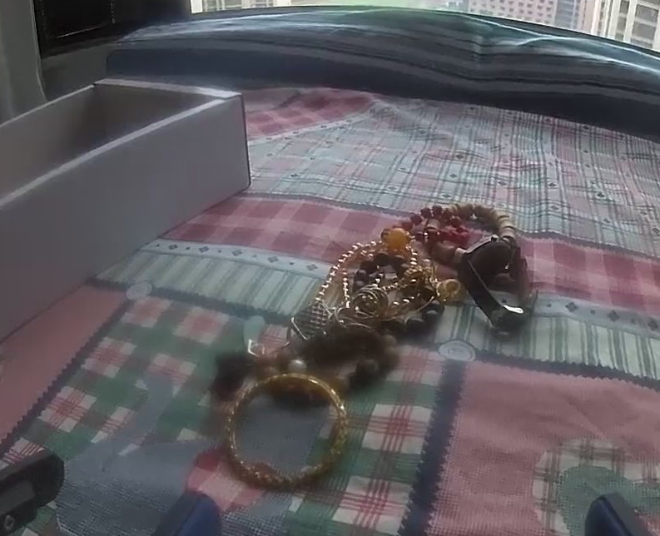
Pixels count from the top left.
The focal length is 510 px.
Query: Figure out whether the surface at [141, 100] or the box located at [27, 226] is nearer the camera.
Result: the box located at [27, 226]
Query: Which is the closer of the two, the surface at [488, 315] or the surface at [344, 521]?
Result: the surface at [344, 521]
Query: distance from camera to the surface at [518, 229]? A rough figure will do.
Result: ~43 cm
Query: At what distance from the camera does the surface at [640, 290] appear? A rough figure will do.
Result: ~35 cm
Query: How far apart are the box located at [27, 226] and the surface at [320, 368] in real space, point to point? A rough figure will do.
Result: ~25 cm
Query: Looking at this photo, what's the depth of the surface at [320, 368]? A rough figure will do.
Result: ~31 cm
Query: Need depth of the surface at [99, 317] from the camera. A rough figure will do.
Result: ~36 cm
